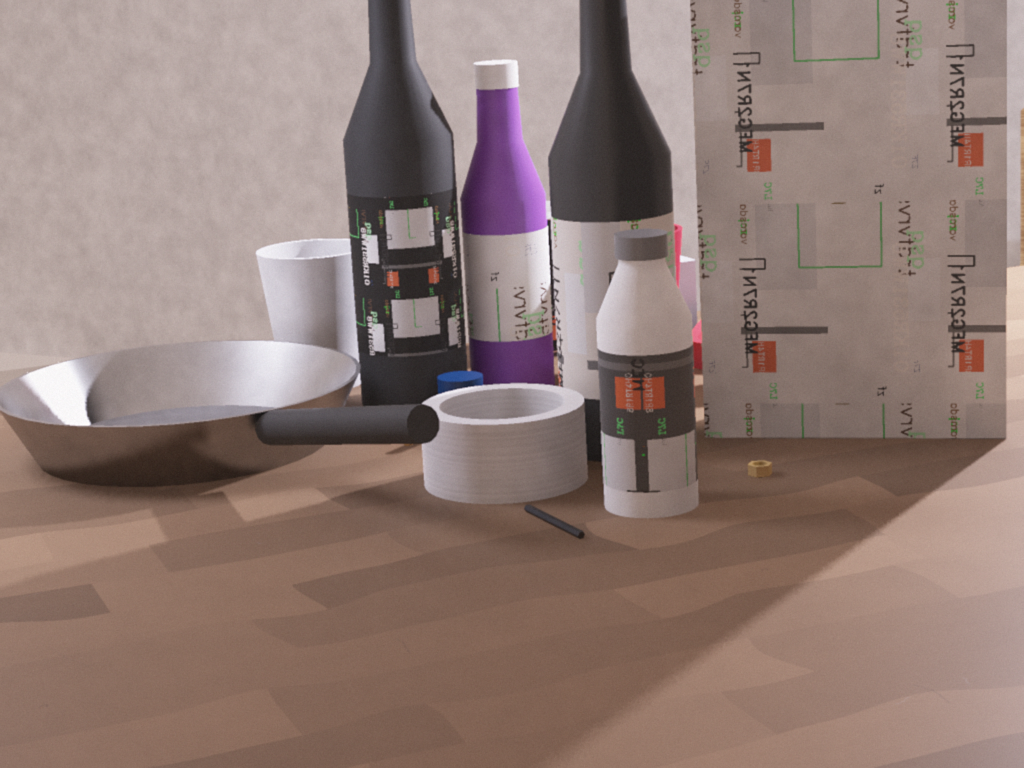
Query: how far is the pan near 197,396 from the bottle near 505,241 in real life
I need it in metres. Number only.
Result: 0.25
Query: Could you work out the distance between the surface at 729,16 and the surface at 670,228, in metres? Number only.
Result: 0.13
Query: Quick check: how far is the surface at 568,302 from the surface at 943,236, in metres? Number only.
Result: 0.23
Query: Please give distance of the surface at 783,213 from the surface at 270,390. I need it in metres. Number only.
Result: 0.40
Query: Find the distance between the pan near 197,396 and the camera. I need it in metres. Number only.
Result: 1.49
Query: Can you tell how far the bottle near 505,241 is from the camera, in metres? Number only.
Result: 1.46
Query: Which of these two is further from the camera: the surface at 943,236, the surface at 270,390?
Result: surface at 270,390
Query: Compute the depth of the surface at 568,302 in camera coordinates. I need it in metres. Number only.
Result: 1.30
